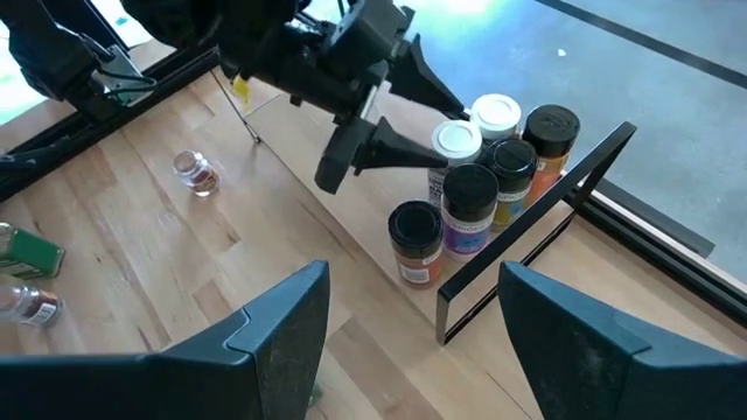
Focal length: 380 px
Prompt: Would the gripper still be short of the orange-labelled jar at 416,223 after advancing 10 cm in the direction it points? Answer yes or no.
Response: yes

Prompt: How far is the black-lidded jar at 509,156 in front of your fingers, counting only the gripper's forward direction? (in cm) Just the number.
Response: 22.4

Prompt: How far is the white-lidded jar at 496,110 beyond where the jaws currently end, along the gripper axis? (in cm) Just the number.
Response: 26.2

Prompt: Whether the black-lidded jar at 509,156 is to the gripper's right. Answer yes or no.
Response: yes

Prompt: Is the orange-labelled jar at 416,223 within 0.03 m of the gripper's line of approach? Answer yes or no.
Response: no

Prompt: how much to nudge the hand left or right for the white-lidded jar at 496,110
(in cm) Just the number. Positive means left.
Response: -9.5

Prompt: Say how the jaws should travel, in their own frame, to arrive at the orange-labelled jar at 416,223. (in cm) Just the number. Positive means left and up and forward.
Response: [-1.7, -6.1, 18.8]

